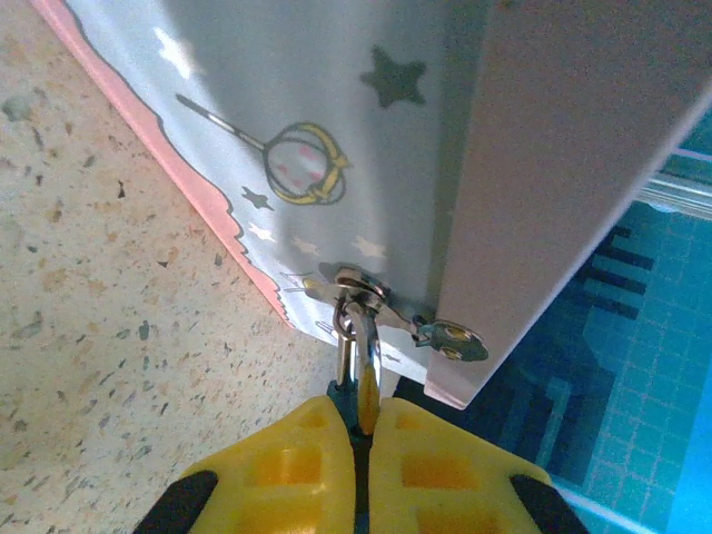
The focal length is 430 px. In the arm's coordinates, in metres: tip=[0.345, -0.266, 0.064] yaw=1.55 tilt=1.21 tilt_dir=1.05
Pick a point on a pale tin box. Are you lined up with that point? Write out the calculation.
Pale tin box: at (300, 135)
Where the gripper would land if lowered vertically: (167, 336)
Offset right in the picture ≈ 0.016 m
Offset up in the picture ≈ 0.059 m
Picture right, in the arm's axes = (cos(yaw), sin(yaw)) = (cos(1.55), sin(1.55)) = (0.021, 1.000)
Picture up, in the arm's axes = (-sin(yaw), cos(yaw)) = (-1.000, 0.021)
Move = offset right × picture right + offset up × picture up = 0.016 × (0.021, 1.000) + 0.059 × (-1.000, 0.021) = (-0.059, 0.017) m
Goal = tip + move = (0.345, -0.266) + (-0.059, 0.017) = (0.286, -0.249) m
Length of the move = √((-0.059)² + 0.017²) = 0.061 m
Lined up (within 0.02 m)? 0.061 ≥ 0.02, so no
